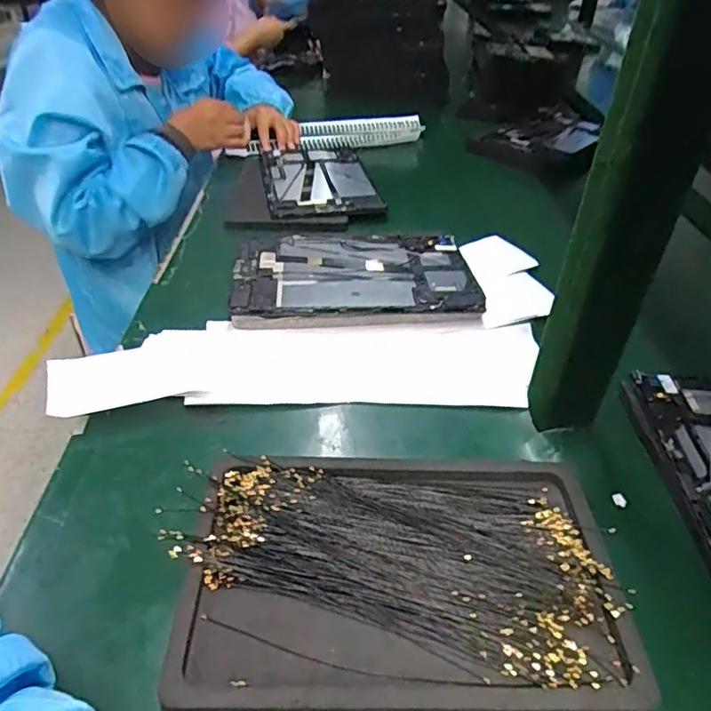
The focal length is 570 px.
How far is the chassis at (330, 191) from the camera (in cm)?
80.4
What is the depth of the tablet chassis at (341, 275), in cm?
59.3
